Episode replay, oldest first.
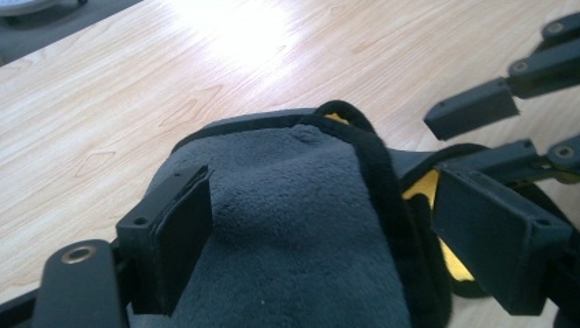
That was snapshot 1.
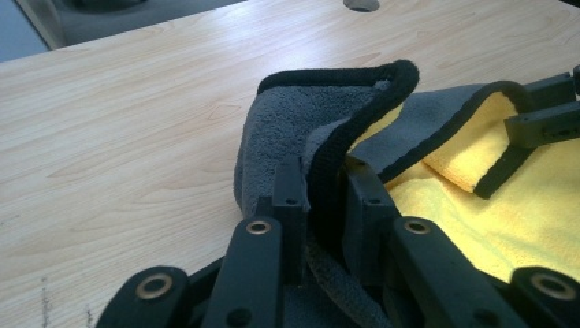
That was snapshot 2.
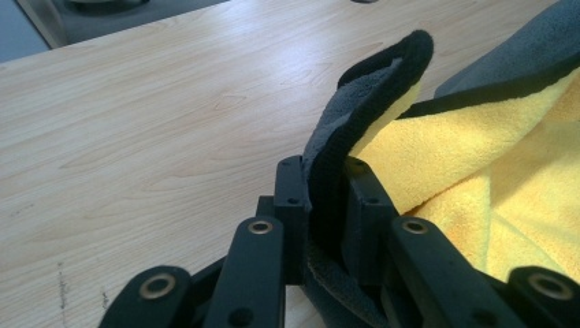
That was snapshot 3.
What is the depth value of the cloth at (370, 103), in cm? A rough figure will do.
9 centimeters.

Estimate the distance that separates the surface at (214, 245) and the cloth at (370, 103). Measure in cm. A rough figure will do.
14 centimeters.

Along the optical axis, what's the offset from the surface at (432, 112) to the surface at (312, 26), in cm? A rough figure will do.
21 centimeters.

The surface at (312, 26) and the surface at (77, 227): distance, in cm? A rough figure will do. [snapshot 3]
31 centimeters.

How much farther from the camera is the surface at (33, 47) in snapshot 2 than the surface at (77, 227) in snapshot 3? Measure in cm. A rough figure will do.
94 centimeters.

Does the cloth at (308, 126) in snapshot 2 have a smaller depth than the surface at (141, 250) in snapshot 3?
Yes.

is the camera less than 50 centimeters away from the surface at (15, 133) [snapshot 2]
Yes.

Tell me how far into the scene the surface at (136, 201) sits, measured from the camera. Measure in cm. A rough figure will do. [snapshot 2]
21 centimeters.

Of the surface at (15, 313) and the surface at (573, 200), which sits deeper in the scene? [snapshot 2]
The surface at (573, 200).

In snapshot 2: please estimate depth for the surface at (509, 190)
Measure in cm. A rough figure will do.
20 centimeters.

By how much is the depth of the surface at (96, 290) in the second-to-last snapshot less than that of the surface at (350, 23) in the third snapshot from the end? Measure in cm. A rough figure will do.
11 centimeters.

